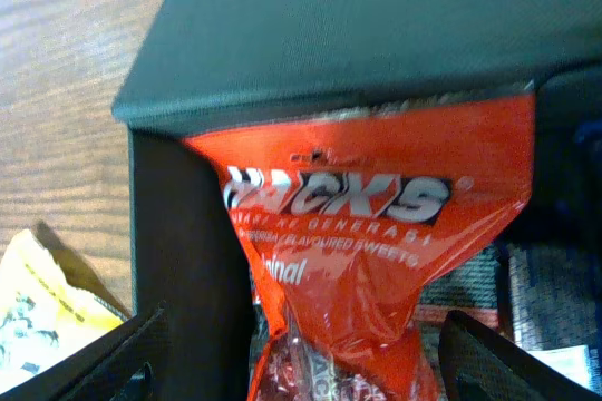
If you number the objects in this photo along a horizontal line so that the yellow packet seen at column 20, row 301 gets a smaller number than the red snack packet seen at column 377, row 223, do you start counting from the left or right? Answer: left
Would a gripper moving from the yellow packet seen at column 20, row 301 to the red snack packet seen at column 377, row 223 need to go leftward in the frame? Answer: no
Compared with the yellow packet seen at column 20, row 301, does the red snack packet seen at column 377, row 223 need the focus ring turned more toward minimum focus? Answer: yes
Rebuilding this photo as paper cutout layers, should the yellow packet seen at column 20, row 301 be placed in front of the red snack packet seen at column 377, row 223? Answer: no
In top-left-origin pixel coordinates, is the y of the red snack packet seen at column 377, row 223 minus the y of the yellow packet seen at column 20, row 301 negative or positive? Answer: negative
